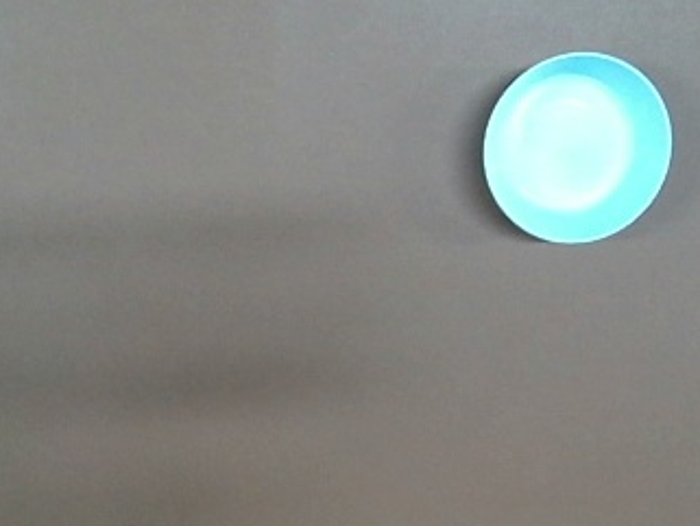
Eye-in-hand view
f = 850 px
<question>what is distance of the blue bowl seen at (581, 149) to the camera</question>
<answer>The estimated depth of the blue bowl seen at (581, 149) from the camera is 22.9 in.</answer>
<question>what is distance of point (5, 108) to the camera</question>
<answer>The estimated depth of point (5, 108) from the camera is 23.9 in.</answer>
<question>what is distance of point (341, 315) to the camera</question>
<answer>The estimated depth of point (341, 315) from the camera is 24.4 in.</answer>
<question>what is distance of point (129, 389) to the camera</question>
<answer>The estimated depth of point (129, 389) from the camera is 25.3 in.</answer>
